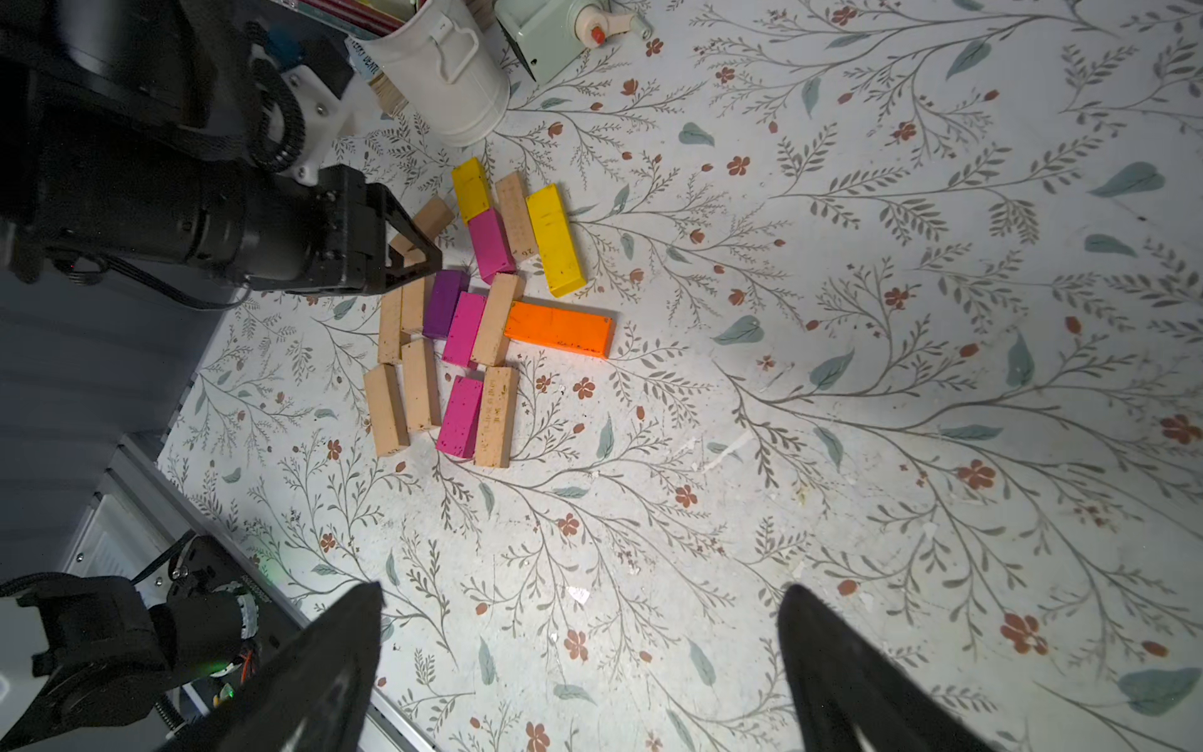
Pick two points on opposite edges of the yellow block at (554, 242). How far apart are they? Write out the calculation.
Actual size ≈ 9.4 cm
Endpoints: (539, 191), (569, 293)
Apparent size = √((569 − 539)² + (293 − 191)²) = 106 px
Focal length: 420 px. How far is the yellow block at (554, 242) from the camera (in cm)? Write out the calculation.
Distance from the camera = focal length × actual size / apparent size = 420 × 9.4 / 106 = 37.2 cm
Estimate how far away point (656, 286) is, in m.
0.33
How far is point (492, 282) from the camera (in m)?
0.38
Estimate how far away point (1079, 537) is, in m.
0.22
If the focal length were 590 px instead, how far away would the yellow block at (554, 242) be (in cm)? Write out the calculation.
Distance from the camera = focal length × actual size / apparent size = 590 × 9.4 / 106 = 52.3 cm
